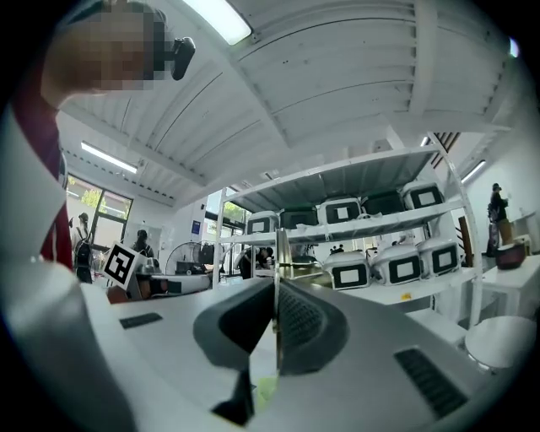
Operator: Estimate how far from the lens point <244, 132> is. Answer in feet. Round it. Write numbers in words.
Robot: five feet
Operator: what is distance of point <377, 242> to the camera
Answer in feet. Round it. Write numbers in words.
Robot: thirteen feet
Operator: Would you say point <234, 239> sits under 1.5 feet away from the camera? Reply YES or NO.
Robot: NO
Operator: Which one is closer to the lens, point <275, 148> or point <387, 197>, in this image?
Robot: point <387, 197>
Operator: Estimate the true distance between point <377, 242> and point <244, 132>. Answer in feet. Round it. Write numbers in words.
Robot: eighteen feet
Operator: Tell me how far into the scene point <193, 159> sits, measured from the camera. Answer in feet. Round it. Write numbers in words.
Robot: seven feet
